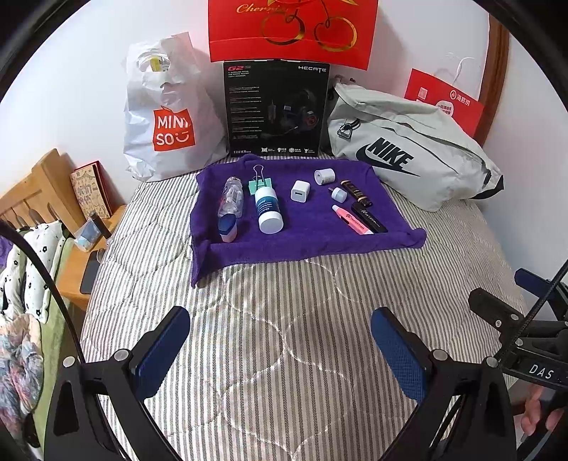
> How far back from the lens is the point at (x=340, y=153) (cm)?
46.4cm
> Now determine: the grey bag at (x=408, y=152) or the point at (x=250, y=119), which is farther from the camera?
the point at (x=250, y=119)
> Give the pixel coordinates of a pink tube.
(x=351, y=220)
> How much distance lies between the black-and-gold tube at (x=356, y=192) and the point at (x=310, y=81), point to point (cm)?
24.8cm
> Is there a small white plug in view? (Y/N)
Y
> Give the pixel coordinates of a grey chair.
not in frame
